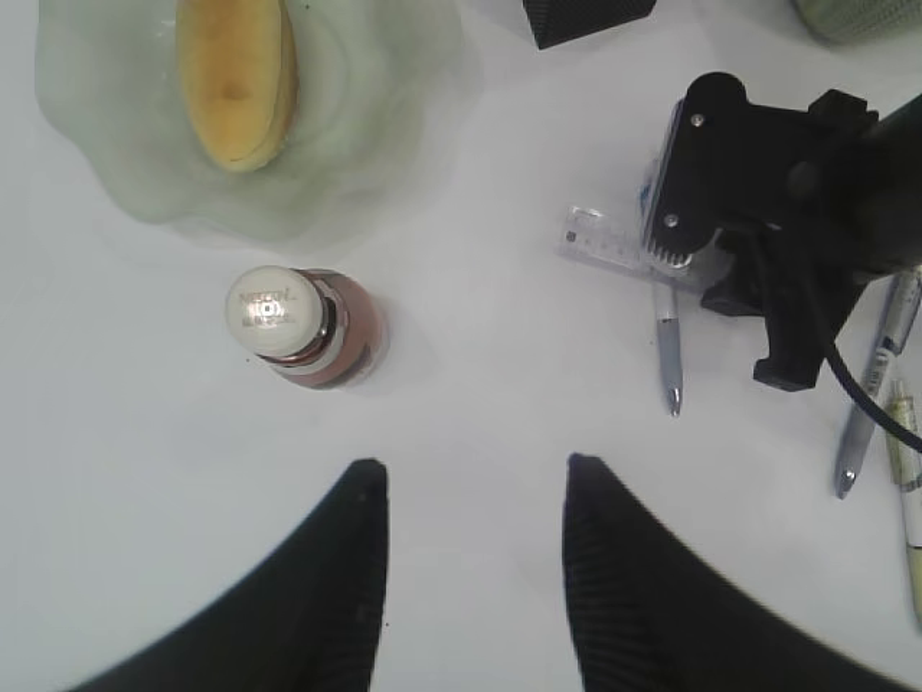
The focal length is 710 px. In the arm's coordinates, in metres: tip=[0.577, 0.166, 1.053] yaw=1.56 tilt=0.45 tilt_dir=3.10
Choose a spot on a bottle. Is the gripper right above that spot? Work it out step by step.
Bottle: pixel (311, 330)
Spot straight below the gripper: (458, 416)
Error right in the image ≈ -0.054 m
Error up in the image ≈ 0.038 m
Image right, in the arm's axes = (cos(yaw), sin(yaw)) = (cos(1.56), sin(1.56)) = (0.011, 1.000)
Image up, in the arm's axes = (-sin(yaw), cos(yaw)) = (-1.000, 0.011)
Move = error right · image right + error up · image up = -0.054 · (0.011, 1.000) + 0.038 · (-1.000, 0.011) = (-0.039, -0.054) m
Target = tip + move = (0.577, 0.166) + (-0.039, -0.054) = (0.538, 0.112) m
Length of the move = √((-0.039)² + (-0.054)²) = 0.067 m
Lined up (within 0.02 m)? 0.067 ≥ 0.02, so no
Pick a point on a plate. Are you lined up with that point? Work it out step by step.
Plate: pixel (130, 173)
Spot straight below the gripper: (458, 416)
Error right in the image ≈ -0.173 m
Error up in the image ≈ 0.128 m
Image right, in the arm's axes = (cos(yaw), sin(yaw)) = (cos(1.56), sin(1.56)) = (0.011, 1.000)
Image up, in the arm's axes = (-sin(yaw), cos(yaw)) = (-1.000, 0.011)
Move = error right · image right + error up · image up = -0.173 · (0.011, 1.000) + 0.128 · (-1.000, 0.011) = (-0.130, -0.172) m
Target = tip + move = (0.577, 0.166) + (-0.130, -0.172) = (0.447, -0.006) m
Length of the move = √((-0.130)² + (-0.172)²) = 0.216 m
Lined up (within 0.02 m)? 0.216 ≥ 0.02, so no
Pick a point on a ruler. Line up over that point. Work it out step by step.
Ruler: pixel (605, 242)
Spot straight below the gripper: (458, 416)
Error right in the image ≈ 0.086 m
Error up in the image ≈ 0.102 m
Image right, in the arm's axes = (cos(yaw), sin(yaw)) = (cos(1.56), sin(1.56)) = (0.011, 1.000)
Image up, in the arm's axes = (-sin(yaw), cos(yaw)) = (-1.000, 0.011)
Move = error right · image right + error up · image up = 0.086 · (0.011, 1.000) + 0.102 · (-1.000, 0.011) = (-0.101, 0.087) m
Target = tip + move = (0.577, 0.166) + (-0.101, 0.087) = (0.476, 0.253) m
Length of the move = √((-0.101)² + 0.087²) = 0.133 m
Lined up already (within 0.02 m)? 0.133 ≥ 0.02, so no
